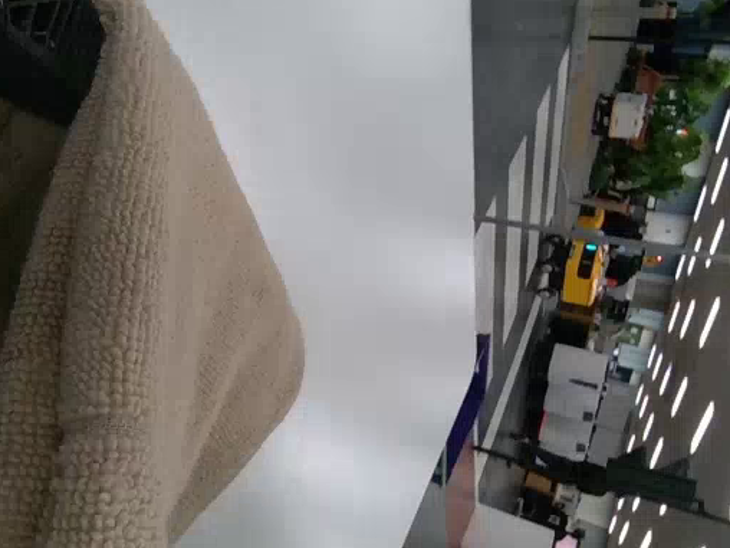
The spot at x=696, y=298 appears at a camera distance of 826.9 centimetres.
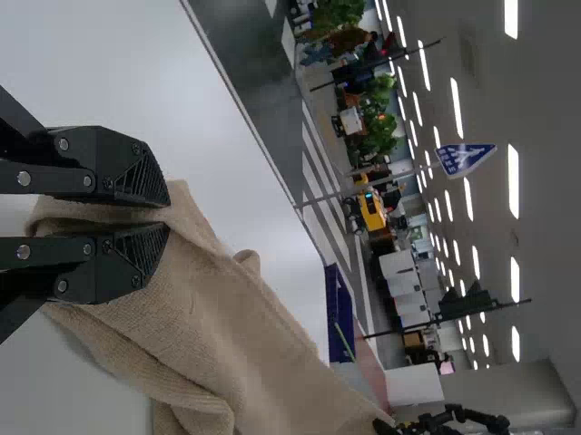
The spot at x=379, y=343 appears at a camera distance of 669.3 centimetres.
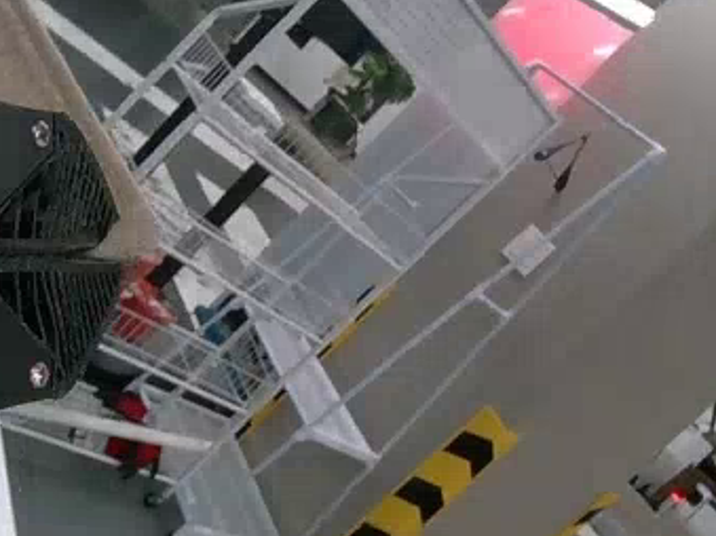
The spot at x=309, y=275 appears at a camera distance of 271.0 centimetres.
